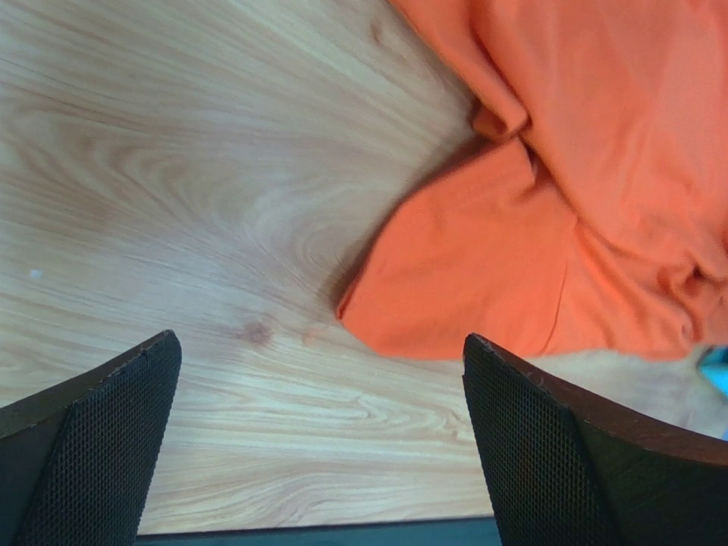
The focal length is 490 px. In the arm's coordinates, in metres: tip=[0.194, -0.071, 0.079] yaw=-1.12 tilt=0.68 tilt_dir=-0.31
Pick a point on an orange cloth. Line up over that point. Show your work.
Orange cloth: at (597, 240)
Where the gripper would land: (234, 260)
Offset right in the picture ~ 0.241 m
Offset up in the picture ~ -0.023 m, after correcting for the viewing angle (in raw pixels, the point is above the landing spot)
Picture right, in the arm's axes = (cos(yaw), sin(yaw)) = (cos(-1.12), sin(-1.12)) = (0.436, -0.900)
Picture up, in the arm's axes = (-sin(yaw), cos(yaw)) = (0.900, 0.436)
Move = offset right * picture right + offset up * picture up = 0.241 * (0.436, -0.900) + (-0.023) * (0.900, 0.436) = (0.084, -0.227) m
Goal = tip + move = (0.194, -0.071) + (0.084, -0.227) = (0.278, -0.298) m
Length of the move = sqrt(0.084**2 + (-0.227)**2) = 0.242 m
Lined up already (within 0.02 m)? 0.242 >= 0.02, so no
